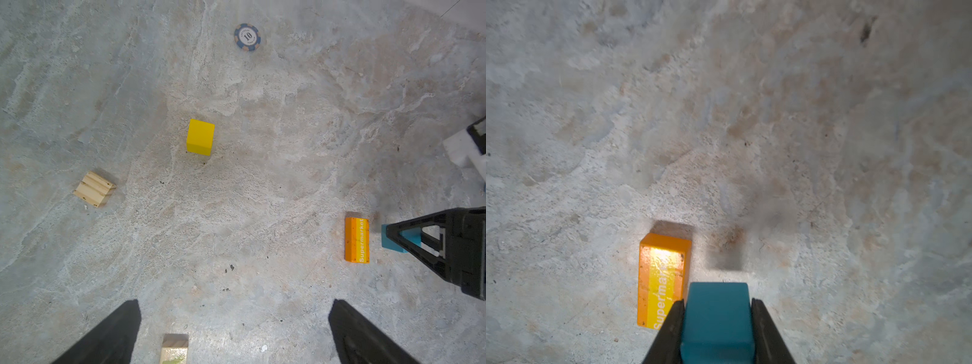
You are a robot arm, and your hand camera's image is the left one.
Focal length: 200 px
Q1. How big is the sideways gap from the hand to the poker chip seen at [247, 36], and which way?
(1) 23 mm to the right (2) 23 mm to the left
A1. (1) 23 mm to the right

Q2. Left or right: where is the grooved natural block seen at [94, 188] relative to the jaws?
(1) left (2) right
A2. (1) left

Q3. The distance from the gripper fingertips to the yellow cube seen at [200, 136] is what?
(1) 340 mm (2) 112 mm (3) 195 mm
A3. (3) 195 mm

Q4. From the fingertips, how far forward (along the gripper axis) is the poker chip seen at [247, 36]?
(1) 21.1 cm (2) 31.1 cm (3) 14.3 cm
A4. (2) 31.1 cm

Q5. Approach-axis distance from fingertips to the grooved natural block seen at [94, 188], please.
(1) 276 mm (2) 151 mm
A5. (2) 151 mm

